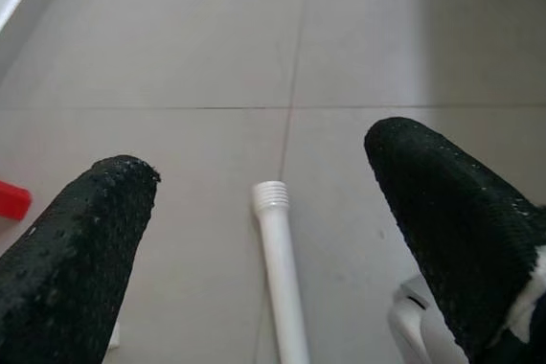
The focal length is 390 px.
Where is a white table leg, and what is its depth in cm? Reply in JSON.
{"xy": [279, 258], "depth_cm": 53.1}
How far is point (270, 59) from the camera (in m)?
0.763
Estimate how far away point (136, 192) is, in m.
0.089
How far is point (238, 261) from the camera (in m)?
0.566
